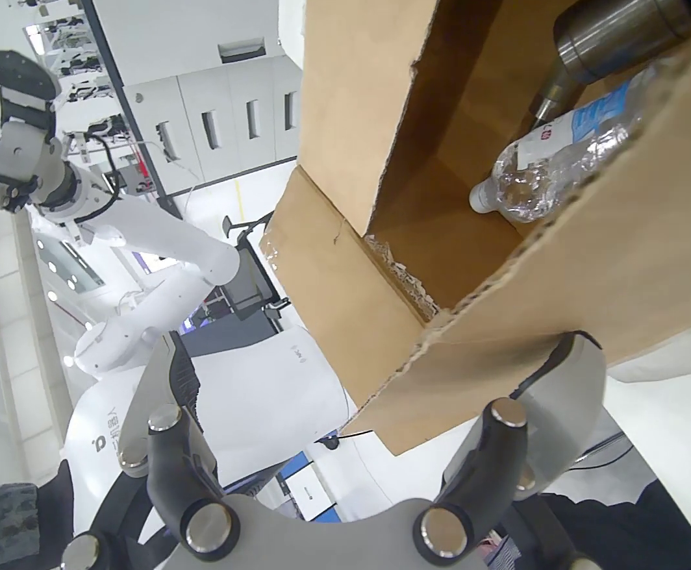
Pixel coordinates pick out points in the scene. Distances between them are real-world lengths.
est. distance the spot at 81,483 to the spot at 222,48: 0.95 meters
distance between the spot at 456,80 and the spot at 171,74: 0.77 meters
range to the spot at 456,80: 0.32 meters
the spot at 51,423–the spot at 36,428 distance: 0.23 meters
